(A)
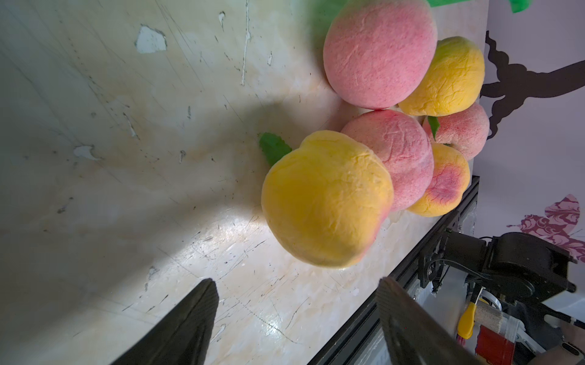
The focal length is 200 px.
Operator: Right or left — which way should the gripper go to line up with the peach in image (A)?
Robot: Right.
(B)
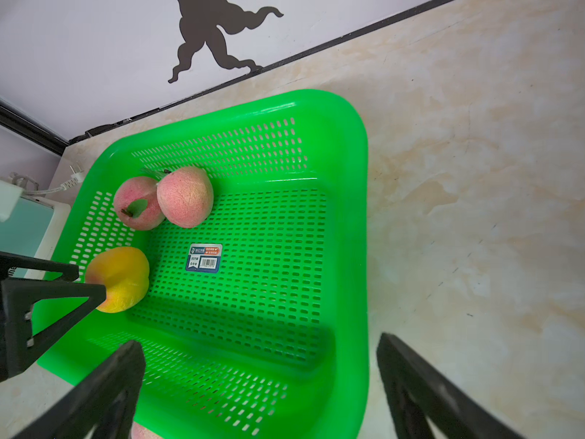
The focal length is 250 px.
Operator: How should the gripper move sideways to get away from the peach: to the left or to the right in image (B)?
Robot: Right.
